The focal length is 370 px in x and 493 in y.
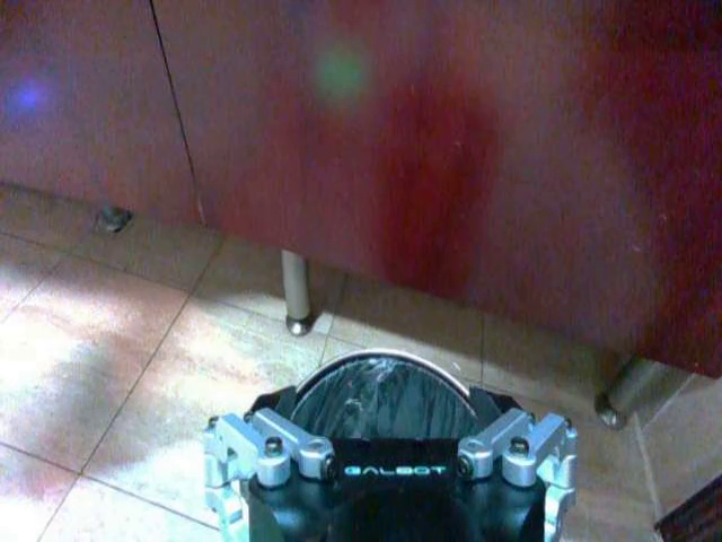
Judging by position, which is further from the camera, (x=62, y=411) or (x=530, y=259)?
(x=62, y=411)

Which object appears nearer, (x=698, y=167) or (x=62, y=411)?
(x=698, y=167)

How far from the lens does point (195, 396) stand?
658mm

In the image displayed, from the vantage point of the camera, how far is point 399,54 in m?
0.39

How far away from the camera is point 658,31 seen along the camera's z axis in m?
0.32

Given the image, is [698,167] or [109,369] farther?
[109,369]

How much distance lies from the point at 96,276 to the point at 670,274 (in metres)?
1.01

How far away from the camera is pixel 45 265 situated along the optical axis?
791 millimetres

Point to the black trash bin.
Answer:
(380,390)

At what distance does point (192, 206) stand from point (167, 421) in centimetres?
28.6

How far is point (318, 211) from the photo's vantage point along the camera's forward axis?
1.727 ft

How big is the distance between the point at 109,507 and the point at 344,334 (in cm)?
43.7

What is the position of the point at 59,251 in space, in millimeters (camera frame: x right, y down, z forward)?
(-683, -43, 815)

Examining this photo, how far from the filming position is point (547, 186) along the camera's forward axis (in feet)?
1.40

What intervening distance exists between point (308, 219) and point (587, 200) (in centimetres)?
36.0

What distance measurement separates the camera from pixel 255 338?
731mm

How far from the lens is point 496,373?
72.8 cm

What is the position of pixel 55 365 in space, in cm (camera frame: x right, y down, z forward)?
(-56.8, 12.2, 67.0)
